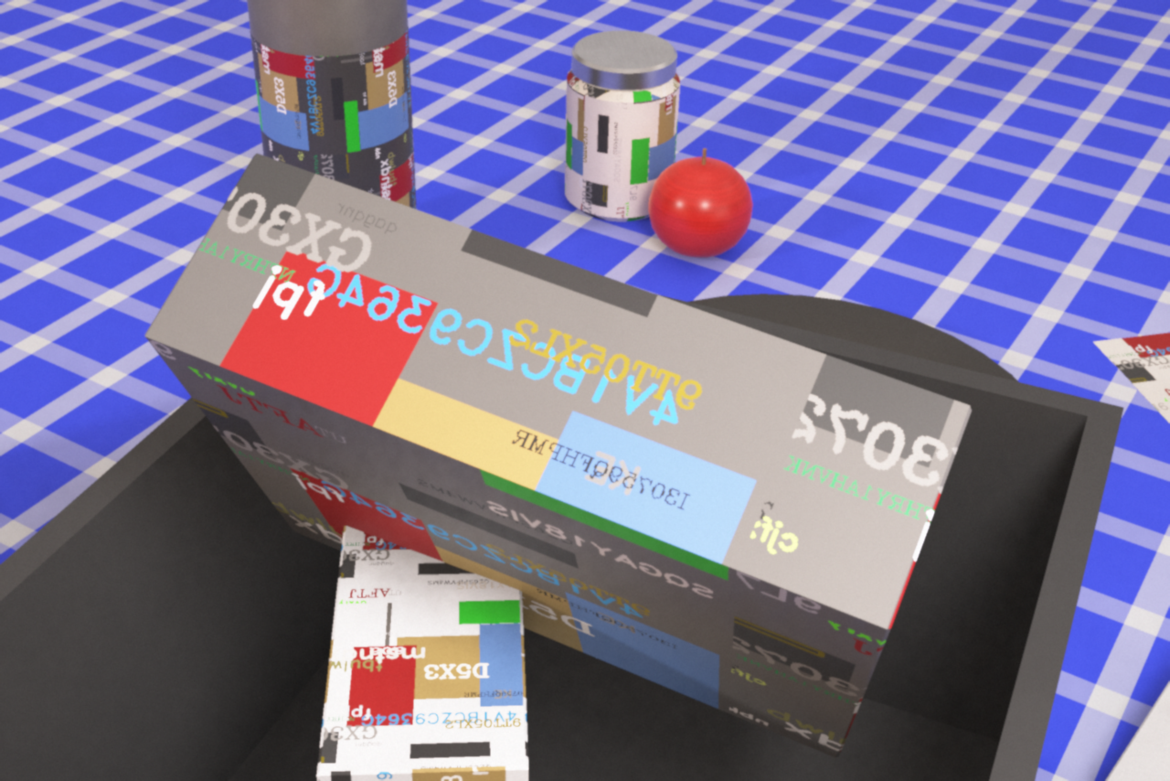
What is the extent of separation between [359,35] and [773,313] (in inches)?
11.09

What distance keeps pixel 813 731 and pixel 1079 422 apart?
6.05 inches

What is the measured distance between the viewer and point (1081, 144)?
3.621 feet

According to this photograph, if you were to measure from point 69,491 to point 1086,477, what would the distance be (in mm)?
491

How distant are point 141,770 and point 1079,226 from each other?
0.72 m

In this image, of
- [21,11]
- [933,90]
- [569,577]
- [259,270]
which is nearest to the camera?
[259,270]

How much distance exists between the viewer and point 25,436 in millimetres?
785

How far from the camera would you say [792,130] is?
111.2cm

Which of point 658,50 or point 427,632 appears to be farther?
point 658,50

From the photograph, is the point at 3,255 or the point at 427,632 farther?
the point at 3,255

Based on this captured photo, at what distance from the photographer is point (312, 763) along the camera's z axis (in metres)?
0.61

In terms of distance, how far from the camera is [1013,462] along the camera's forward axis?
0.55m

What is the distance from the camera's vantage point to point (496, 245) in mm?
398

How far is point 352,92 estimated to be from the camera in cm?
82.8

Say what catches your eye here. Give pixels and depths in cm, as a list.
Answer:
- jar (620, 122): 94.4 cm

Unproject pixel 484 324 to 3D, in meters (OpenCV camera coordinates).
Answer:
(-0.026, -0.017, 0.389)

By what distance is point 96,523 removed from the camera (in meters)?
0.47

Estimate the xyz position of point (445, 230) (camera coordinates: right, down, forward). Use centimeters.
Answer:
(-3.7, -4.3, 40.1)
